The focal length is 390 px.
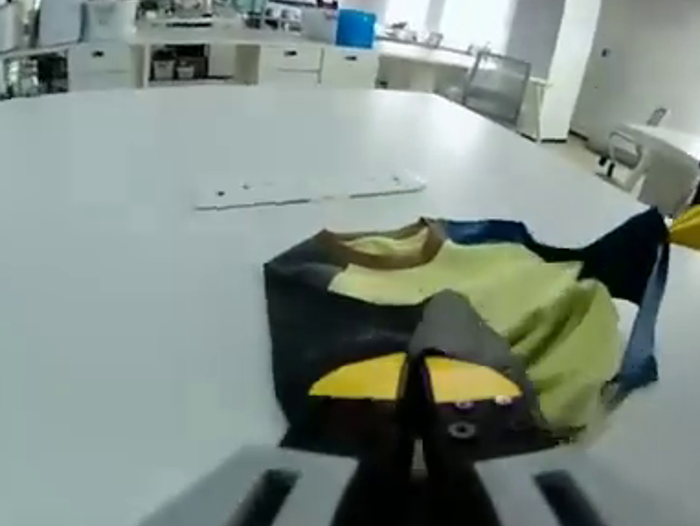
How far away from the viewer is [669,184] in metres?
1.749

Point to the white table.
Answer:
[24, 280]

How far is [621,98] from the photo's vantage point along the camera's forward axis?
3.674 metres

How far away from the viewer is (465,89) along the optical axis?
8.822ft

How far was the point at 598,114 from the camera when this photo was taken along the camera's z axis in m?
4.038

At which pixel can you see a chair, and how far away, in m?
(498,87), 2.543 m

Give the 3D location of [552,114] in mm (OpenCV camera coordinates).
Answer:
(2326, -1668, 3809)

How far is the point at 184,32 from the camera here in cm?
224.6

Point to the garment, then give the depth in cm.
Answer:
(513, 309), 25.7 cm

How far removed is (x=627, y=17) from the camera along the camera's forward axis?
10.609 feet

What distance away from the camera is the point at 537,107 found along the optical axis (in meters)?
3.452

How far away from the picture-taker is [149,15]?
3.771 m

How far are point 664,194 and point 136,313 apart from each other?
8.681ft

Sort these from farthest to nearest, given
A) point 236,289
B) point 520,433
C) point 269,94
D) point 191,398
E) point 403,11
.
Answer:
point 403,11 → point 269,94 → point 236,289 → point 191,398 → point 520,433

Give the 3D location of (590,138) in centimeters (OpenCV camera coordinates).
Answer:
(316.5, -155.8, 421.6)

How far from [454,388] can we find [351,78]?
254.6 centimetres

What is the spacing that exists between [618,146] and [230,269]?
123.15 inches

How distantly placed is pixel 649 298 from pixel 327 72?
7.870ft

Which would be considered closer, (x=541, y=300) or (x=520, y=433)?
(x=520, y=433)

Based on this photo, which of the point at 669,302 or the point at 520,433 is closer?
the point at 520,433
